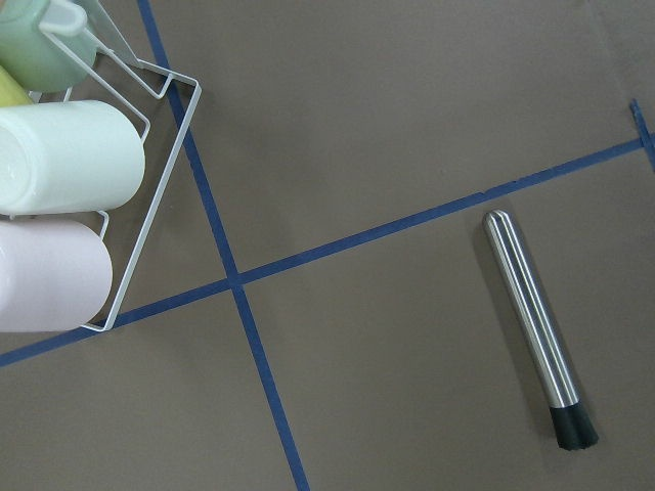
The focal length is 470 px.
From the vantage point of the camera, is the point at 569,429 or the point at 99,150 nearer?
the point at 99,150

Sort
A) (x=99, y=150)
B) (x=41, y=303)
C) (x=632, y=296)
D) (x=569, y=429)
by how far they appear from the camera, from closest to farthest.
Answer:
(x=41, y=303) < (x=99, y=150) < (x=569, y=429) < (x=632, y=296)

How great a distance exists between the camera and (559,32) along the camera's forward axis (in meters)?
0.449

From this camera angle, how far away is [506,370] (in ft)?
1.371

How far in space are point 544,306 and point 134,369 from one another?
35.7 cm

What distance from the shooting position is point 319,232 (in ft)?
1.380

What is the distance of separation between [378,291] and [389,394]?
90 mm

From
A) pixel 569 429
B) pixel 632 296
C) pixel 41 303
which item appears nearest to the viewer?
pixel 41 303

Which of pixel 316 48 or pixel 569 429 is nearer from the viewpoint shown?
pixel 569 429

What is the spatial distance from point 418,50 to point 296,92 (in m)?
0.120

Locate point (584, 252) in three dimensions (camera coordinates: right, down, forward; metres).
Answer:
(0.234, 0.004, 0.431)

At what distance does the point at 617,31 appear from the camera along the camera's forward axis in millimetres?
452

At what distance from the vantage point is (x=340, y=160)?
0.427 meters

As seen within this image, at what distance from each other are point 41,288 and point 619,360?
1.500ft

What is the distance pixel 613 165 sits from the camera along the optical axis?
440 mm

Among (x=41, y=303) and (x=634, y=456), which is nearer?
(x=41, y=303)

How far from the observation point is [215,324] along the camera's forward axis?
1.341 feet

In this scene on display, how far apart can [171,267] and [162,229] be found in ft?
0.112

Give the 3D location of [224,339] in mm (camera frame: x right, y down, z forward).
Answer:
(-88, 79, 408)

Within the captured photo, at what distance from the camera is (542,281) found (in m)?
0.427

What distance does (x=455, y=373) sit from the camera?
41.6cm

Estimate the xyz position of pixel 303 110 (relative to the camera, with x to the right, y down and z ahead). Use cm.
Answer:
(-2.2, -12.4, 42.9)

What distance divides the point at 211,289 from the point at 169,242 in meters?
0.055
